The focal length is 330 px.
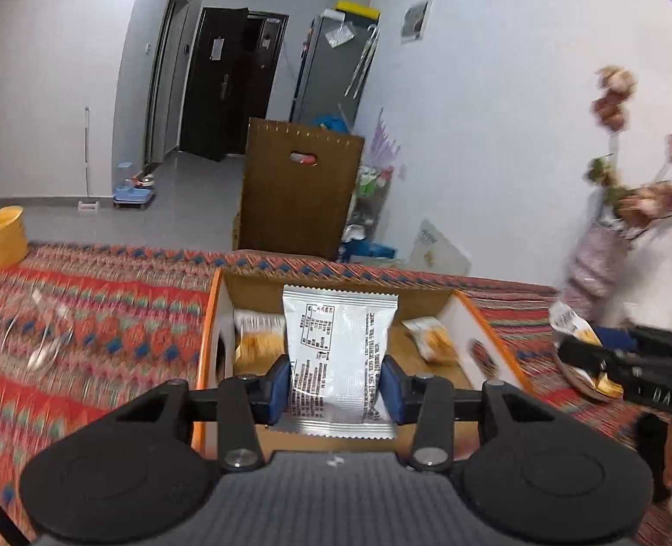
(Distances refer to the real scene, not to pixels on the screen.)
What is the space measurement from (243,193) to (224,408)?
3.316 ft

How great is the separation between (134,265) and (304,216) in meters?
0.717

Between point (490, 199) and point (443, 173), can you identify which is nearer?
point (490, 199)

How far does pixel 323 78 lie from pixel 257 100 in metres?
1.817

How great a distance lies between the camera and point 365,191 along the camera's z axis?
6.106 ft

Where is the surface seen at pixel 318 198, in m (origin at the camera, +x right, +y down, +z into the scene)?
(-0.058, -0.252, 1.080)

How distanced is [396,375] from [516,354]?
0.442m

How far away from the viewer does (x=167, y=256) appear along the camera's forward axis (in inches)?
18.50

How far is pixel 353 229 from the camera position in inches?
80.38

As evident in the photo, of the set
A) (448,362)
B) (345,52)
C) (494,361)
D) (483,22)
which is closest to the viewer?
(494,361)

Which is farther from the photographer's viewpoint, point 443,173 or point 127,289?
point 443,173

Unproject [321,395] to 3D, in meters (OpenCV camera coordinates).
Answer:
(-0.006, 0.050, 0.127)

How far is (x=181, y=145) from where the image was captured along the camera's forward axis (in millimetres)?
3752

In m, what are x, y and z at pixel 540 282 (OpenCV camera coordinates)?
(0.622, 0.024, 0.853)

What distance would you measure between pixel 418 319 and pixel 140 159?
319.2 cm

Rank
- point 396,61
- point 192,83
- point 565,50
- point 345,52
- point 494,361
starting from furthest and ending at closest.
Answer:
point 192,83 → point 345,52 → point 396,61 → point 565,50 → point 494,361

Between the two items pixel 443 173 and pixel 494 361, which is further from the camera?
pixel 443 173

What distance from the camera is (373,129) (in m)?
2.267

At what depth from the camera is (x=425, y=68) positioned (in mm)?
1553

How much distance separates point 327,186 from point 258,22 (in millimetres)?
3849

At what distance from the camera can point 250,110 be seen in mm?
3900

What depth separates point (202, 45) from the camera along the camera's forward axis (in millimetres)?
3106

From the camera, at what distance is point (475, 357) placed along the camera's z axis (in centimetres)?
38.0
